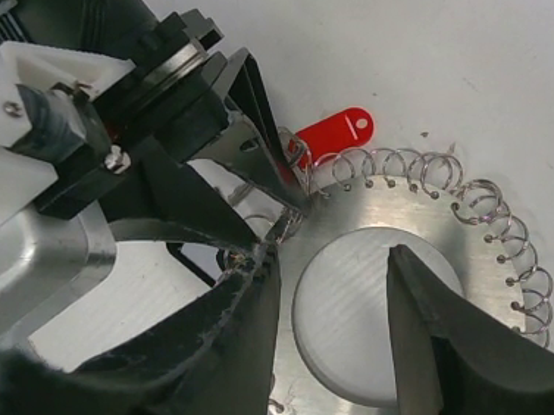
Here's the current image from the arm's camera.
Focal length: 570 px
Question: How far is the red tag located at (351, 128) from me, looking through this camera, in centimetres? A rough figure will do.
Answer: 31 centimetres or so.

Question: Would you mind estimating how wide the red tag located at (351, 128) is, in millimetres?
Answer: About 19 millimetres, judging by the image.

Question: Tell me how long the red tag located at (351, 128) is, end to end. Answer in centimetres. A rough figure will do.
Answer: I'd put the red tag located at (351, 128) at 4 centimetres.

